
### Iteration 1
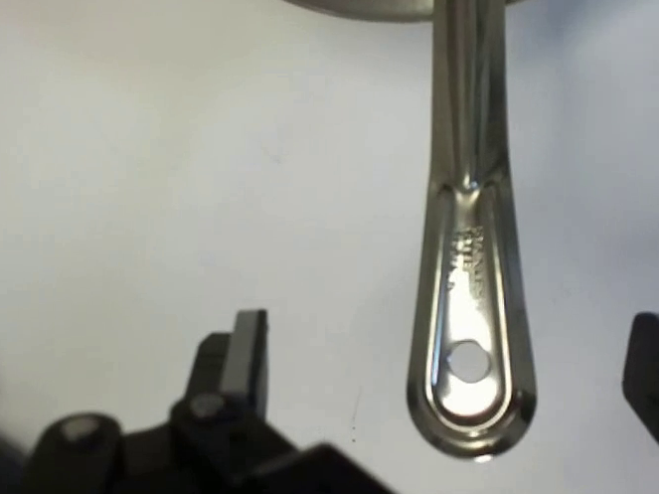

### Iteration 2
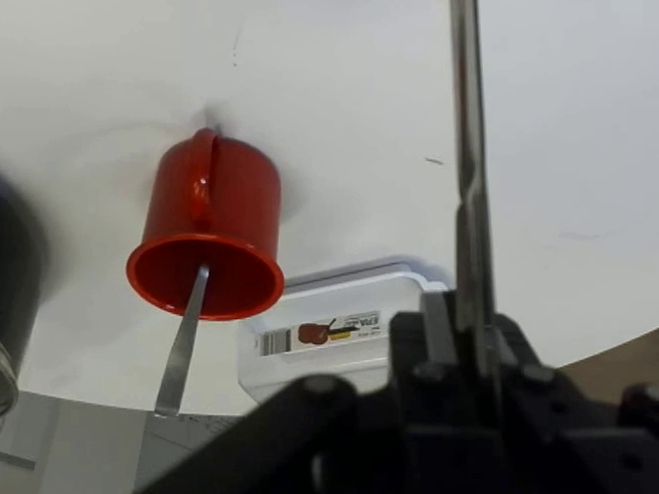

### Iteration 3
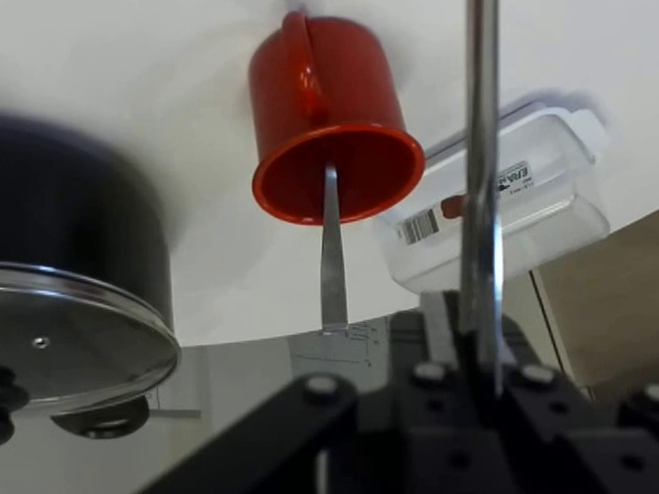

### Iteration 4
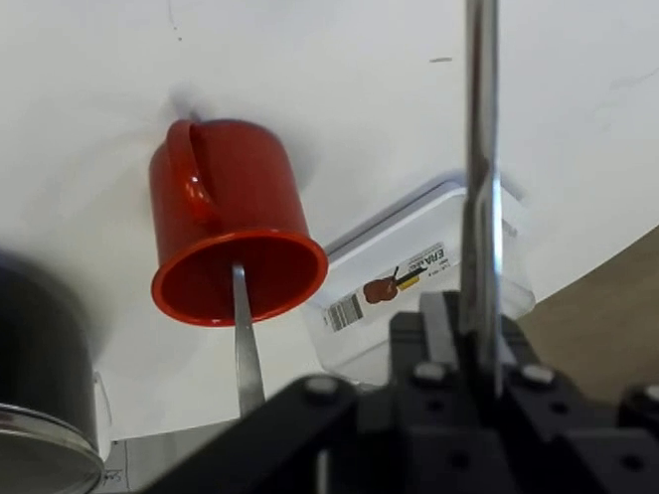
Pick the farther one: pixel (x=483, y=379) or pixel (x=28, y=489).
pixel (x=28, y=489)
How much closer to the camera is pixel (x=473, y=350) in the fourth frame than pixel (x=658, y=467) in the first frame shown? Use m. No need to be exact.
0.13 meters
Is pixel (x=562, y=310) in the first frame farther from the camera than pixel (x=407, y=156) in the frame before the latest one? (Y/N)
N
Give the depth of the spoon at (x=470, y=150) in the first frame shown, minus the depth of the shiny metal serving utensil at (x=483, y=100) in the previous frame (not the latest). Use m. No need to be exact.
0.03 meters
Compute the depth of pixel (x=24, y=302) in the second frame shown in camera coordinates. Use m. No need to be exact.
approx. 0.48 meters
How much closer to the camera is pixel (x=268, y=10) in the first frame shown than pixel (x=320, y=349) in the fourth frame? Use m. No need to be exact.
0.20 meters
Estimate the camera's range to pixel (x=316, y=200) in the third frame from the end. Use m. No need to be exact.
approx. 0.48 meters
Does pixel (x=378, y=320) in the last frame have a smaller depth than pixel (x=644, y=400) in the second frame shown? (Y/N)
N
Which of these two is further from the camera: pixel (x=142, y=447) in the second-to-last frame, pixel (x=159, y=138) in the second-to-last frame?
pixel (x=142, y=447) in the second-to-last frame
